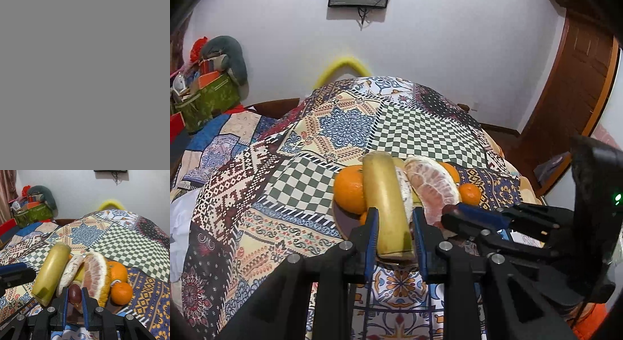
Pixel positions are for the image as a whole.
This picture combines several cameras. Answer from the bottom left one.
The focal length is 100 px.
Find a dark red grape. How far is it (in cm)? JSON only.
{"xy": [74, 294], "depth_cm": 11.0}
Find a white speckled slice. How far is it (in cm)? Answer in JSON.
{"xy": [71, 269], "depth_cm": 17.1}
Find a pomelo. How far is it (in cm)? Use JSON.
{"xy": [96, 277], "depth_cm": 14.9}
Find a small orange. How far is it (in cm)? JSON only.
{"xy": [122, 293], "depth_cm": 13.2}
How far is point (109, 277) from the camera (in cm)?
14.7
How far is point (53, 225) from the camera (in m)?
0.86
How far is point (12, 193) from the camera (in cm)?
123.3
